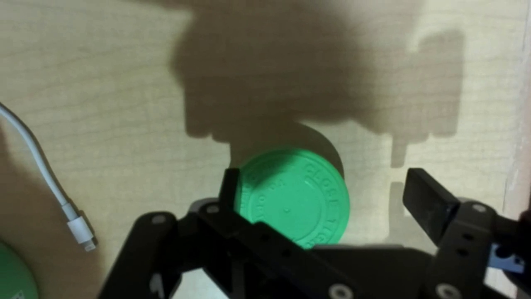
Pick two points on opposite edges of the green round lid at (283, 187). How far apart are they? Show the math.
Actual size ~ 6.6 cm
Edge pixels: (241, 167), (347, 219)
Size in pixels = sqrt((347 - 241)**2 + (219 - 167)**2) = 118 px
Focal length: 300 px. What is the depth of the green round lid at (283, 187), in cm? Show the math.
Depth = focal length * actual size / size in pixels = 300 * 6.6 / 118 = 16.8 cm
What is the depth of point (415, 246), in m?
0.196
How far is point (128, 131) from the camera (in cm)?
17.9
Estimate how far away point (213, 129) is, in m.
0.180
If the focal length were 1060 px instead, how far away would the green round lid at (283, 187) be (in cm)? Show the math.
Depth = focal length * actual size / size in pixels = 1060 * 6.6 / 118 = 59.3 cm
